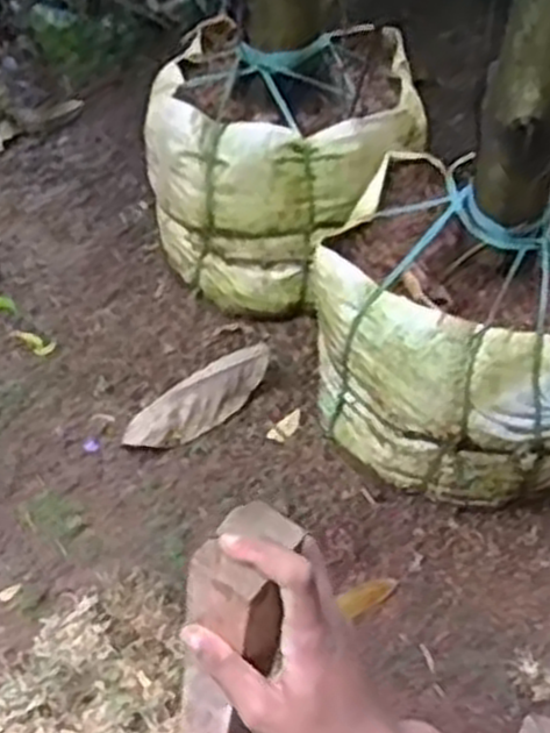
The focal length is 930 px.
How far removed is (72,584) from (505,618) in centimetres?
41.9

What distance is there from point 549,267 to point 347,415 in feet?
0.768

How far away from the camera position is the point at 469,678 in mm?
827

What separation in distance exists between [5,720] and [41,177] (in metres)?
0.813

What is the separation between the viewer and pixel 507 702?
2.668 feet

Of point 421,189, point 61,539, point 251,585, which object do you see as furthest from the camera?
point 421,189

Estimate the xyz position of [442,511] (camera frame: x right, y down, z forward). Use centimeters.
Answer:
(17.0, 14.7, 93.6)

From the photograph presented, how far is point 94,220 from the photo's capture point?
1286mm

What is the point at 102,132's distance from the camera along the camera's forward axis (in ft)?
4.770

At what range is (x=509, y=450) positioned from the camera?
0.880 meters

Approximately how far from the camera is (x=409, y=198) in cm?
102.4

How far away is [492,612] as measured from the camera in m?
0.875

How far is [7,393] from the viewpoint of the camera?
1.048m

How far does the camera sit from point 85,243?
125.0 centimetres

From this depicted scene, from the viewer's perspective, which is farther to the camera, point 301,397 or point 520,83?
point 301,397

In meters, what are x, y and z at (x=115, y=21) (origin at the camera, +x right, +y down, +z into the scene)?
(-0.251, -0.531, 1.559)

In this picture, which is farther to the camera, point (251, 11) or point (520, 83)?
point (251, 11)

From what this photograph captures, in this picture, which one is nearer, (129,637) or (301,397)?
(129,637)

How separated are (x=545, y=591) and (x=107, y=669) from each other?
1.406 ft

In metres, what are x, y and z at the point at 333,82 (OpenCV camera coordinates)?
(0.064, -0.311, 1.104)

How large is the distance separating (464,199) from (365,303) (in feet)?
0.448

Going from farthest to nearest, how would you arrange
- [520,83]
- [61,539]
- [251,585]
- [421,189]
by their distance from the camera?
[421,189] > [61,539] > [520,83] > [251,585]

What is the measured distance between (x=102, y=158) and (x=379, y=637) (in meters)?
0.848
